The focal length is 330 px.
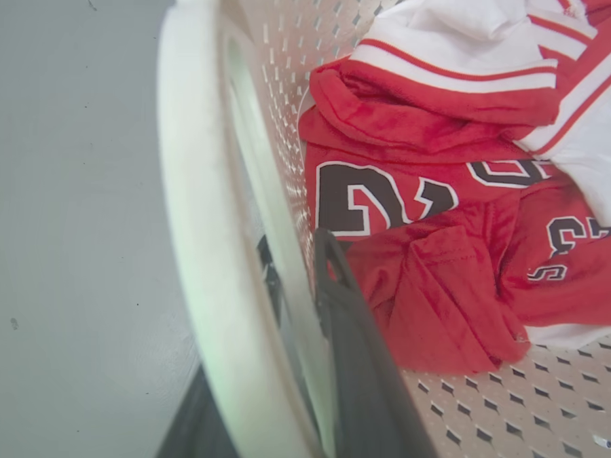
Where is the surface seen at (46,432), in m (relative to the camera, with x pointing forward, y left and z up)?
(0.230, 0.183, -0.144)

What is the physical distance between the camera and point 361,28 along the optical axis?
7.40 inches

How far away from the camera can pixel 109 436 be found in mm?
230

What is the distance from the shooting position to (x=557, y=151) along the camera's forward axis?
17.7 cm

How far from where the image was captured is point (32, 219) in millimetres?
225

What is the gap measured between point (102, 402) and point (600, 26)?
383mm

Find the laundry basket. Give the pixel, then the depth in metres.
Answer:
[552, 405], 0.150 metres

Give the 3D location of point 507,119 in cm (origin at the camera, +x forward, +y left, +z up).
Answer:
(17.5, -10.8, 5.9)

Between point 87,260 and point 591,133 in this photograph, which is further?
point 87,260

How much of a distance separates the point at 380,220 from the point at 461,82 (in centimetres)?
8.8

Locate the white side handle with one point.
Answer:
[193, 187]

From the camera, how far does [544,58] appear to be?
0.559 ft

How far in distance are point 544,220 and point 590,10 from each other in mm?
116

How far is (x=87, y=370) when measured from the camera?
0.232 meters

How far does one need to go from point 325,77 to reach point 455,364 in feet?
0.563

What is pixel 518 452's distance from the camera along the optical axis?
133 millimetres

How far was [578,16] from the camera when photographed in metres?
0.167

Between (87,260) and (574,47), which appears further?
(87,260)
